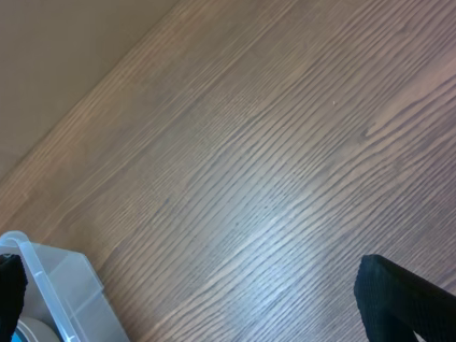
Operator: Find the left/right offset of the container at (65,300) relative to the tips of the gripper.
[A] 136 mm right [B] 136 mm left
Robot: [B] 136 mm left
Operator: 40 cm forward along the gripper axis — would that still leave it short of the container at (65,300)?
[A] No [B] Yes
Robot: [A] No
